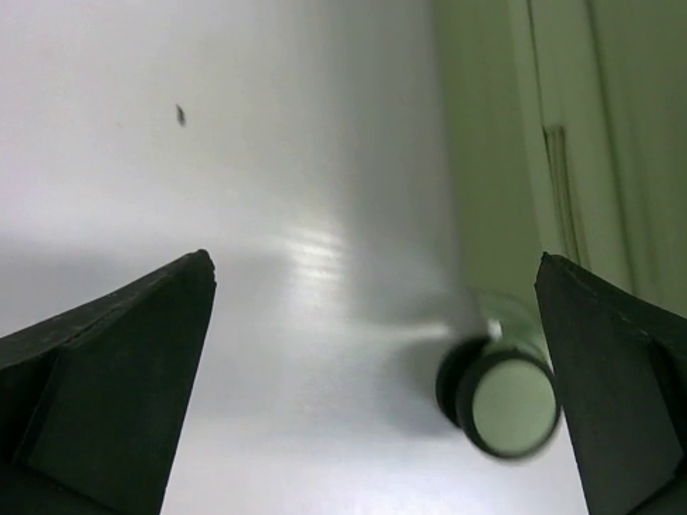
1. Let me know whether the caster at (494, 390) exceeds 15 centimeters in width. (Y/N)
N.
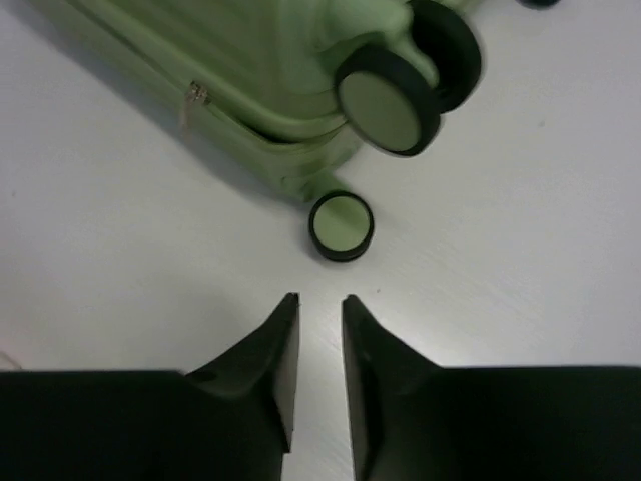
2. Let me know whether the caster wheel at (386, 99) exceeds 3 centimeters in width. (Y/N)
Y.
